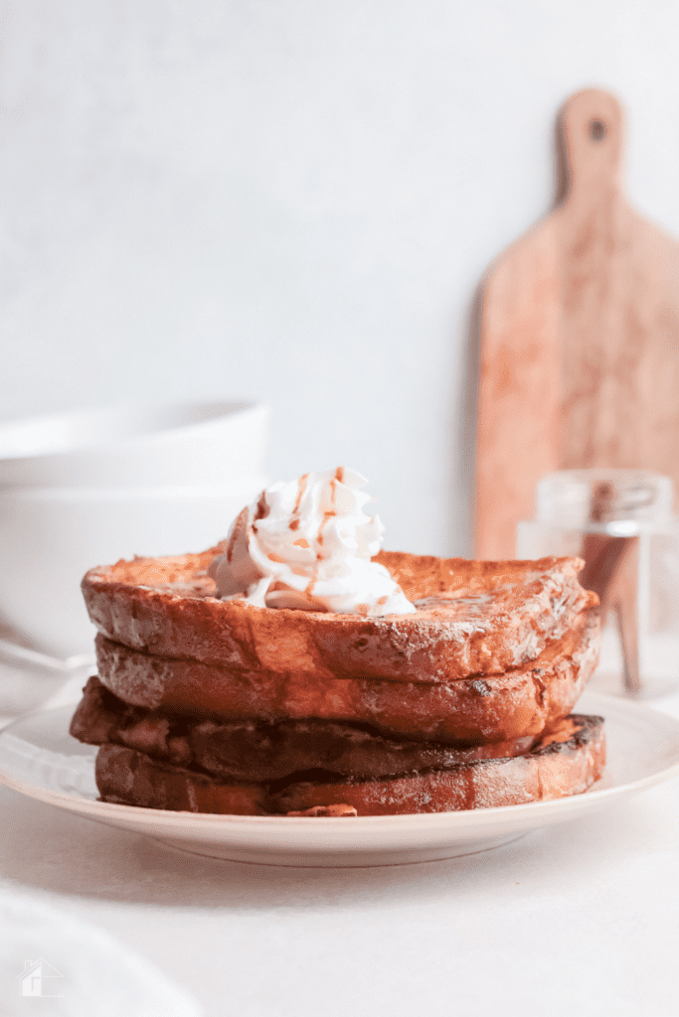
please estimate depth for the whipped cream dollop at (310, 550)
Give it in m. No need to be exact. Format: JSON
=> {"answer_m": 0.44}
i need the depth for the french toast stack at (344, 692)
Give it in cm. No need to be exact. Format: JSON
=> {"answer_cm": 40}
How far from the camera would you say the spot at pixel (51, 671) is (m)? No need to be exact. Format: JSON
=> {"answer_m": 0.61}
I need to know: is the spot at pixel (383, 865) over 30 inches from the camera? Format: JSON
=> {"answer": false}
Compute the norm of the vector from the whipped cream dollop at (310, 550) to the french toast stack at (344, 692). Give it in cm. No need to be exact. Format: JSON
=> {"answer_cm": 5}
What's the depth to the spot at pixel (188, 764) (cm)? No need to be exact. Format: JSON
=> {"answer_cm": 41}
